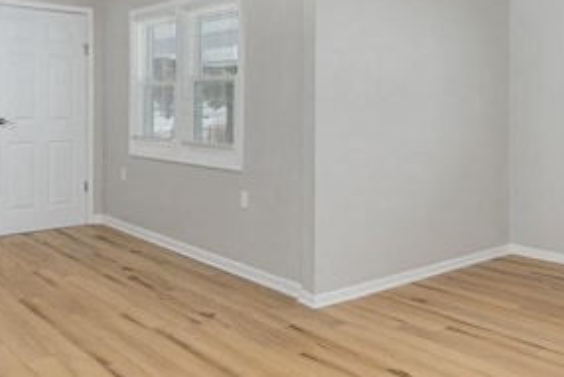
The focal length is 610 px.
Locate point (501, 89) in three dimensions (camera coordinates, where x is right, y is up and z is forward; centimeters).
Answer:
(185, 84, 500)

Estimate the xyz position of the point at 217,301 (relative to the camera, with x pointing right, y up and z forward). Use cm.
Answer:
(-40, -69, 397)

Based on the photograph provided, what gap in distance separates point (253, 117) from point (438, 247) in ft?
5.56

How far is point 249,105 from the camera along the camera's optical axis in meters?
4.37

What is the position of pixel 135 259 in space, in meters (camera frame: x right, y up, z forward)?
(-1.16, -0.54, 4.91)

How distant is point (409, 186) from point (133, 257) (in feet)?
7.39

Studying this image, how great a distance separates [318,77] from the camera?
371 centimetres

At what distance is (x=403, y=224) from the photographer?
4354 mm

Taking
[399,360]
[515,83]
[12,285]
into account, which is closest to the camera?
[399,360]

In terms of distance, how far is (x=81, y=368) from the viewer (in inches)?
118

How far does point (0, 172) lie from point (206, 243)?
217cm

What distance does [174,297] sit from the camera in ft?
13.2

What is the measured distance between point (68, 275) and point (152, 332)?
133cm

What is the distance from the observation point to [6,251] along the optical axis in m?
5.11

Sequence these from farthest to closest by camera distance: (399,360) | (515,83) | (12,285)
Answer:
1. (515,83)
2. (12,285)
3. (399,360)

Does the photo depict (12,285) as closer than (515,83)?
Yes

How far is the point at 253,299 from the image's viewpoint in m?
4.02

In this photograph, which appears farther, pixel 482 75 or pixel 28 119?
pixel 28 119

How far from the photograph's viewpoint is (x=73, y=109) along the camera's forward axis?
19.7 ft

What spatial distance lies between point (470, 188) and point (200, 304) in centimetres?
232

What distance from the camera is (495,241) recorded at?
16.8 ft

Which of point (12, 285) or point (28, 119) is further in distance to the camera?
point (28, 119)

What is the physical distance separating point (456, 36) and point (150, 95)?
9.04 ft
